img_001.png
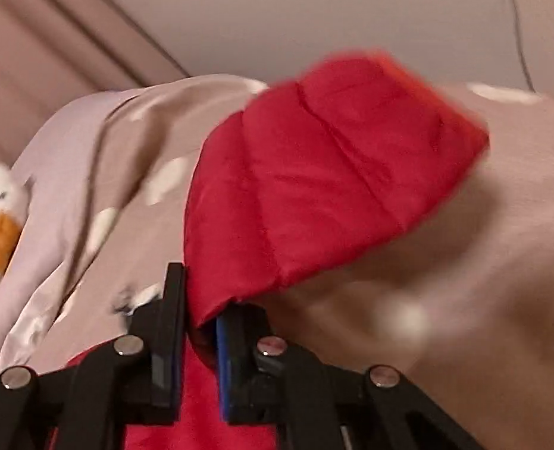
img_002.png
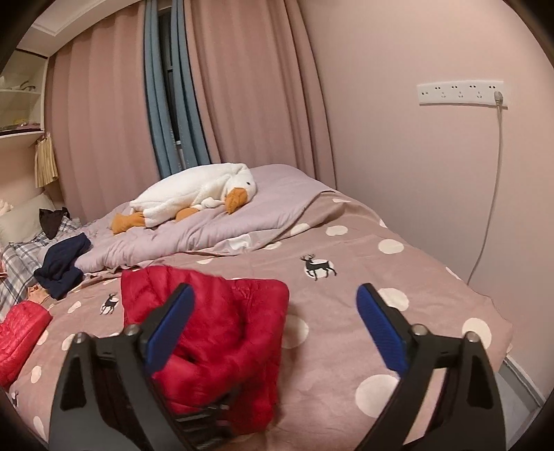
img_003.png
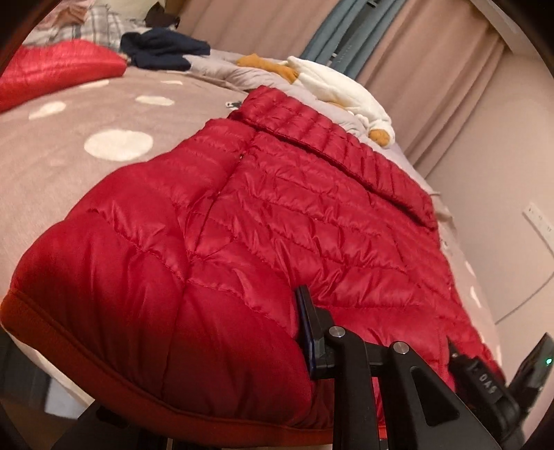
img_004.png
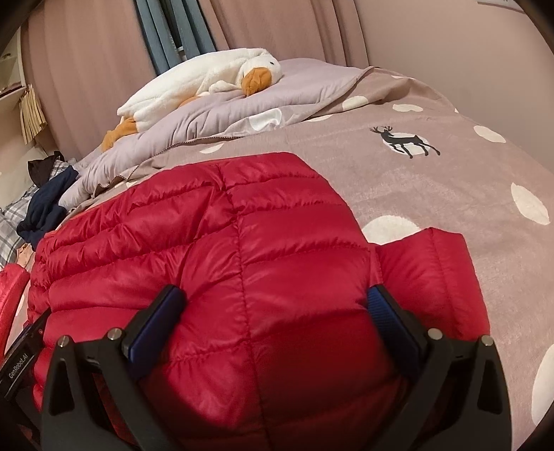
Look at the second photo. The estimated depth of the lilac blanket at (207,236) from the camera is 0.67 metres.
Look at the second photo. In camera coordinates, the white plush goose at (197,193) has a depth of 0.84 metres.
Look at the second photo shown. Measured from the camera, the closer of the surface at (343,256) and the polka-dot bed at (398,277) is the polka-dot bed at (398,277).
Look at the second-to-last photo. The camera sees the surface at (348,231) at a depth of 0.16 metres.
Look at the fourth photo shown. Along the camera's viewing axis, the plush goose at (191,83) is 0.53 metres out.
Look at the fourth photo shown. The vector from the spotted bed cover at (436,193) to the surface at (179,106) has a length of 0.70 metres.
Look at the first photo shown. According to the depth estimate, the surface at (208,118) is 0.46 metres from the camera.
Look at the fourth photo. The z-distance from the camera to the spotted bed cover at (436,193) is 0.17 metres.
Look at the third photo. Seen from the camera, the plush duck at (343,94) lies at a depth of 0.67 metres.
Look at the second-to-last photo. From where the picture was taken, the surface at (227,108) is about 0.37 metres away.
